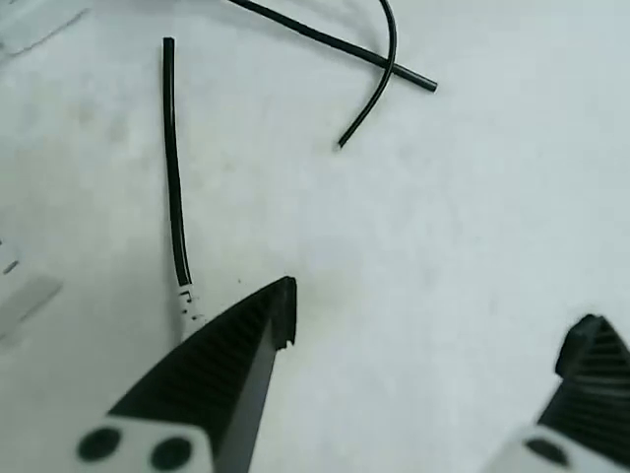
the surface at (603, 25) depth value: 27.1 cm
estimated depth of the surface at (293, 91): 24.6 cm
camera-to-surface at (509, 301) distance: 21.1 cm
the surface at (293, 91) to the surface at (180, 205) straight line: 8.9 cm
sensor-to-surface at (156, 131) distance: 23.5 cm
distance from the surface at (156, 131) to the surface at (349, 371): 15.6 cm
